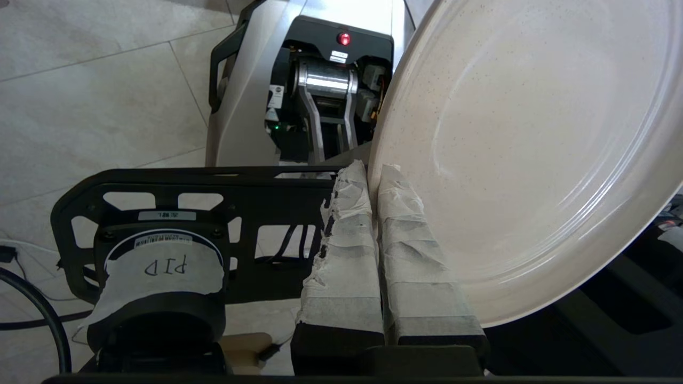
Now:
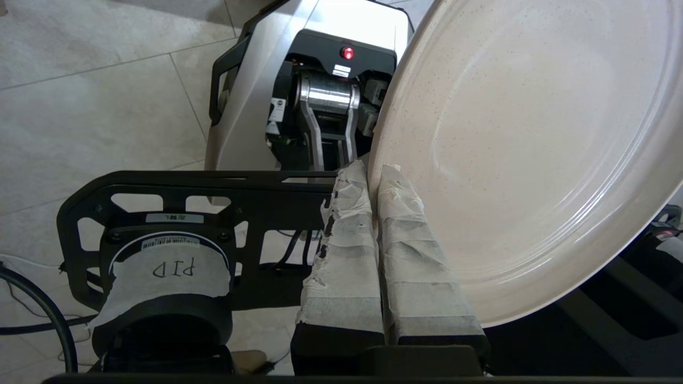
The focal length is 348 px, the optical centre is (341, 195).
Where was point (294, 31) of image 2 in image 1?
[291, 18]
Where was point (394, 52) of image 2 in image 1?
[390, 37]
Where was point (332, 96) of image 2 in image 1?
[330, 82]
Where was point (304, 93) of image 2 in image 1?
[302, 79]
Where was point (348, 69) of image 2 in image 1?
[345, 55]
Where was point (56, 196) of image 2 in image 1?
[63, 184]
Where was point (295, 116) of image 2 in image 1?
[294, 102]
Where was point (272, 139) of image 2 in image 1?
[272, 126]
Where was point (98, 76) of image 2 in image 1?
[99, 65]
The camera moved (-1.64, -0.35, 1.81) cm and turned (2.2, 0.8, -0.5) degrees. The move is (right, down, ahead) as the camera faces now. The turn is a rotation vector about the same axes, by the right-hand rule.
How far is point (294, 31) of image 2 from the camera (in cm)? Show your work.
Same point in image 1: (291, 18)
Lens distortion: small
Without the rotation = (291, 18) rotated by (-2.2, -0.8, 0.5) degrees = (288, 34)
Shift in x = 288 - 294 = -6 px, too small to triangulate
Estimated depth ~ 76.1 cm
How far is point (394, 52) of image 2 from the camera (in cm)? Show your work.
Same point in image 1: (390, 37)
Lens distortion: small
Without the rotation = (390, 37) rotated by (-2.2, -0.8, 0.5) degrees = (386, 54)
Shift in x = 386 - 394 = -8 px, too small to triangulate
Estimated depth ~ 86.1 cm
